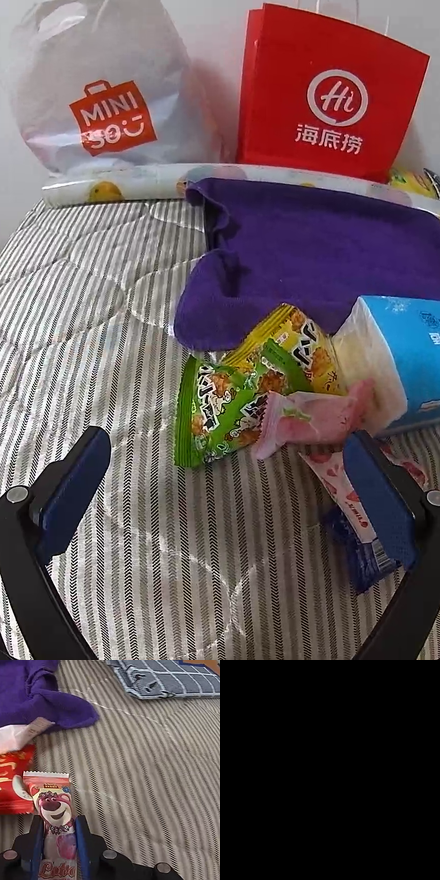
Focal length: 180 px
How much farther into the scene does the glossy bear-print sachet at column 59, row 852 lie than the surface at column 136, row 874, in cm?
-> 2.5 centimetres
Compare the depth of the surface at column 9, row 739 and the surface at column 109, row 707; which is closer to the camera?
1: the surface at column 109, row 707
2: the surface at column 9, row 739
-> 2: the surface at column 9, row 739
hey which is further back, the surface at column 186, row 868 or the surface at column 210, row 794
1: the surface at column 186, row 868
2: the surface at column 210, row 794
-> 2: the surface at column 210, row 794
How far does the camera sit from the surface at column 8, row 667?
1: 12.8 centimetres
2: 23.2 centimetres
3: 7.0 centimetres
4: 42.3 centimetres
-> 2: 23.2 centimetres
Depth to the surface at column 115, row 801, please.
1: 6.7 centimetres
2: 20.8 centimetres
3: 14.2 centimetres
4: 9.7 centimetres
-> 3: 14.2 centimetres
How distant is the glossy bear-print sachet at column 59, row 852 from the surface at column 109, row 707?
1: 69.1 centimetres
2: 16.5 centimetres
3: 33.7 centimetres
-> 2: 16.5 centimetres
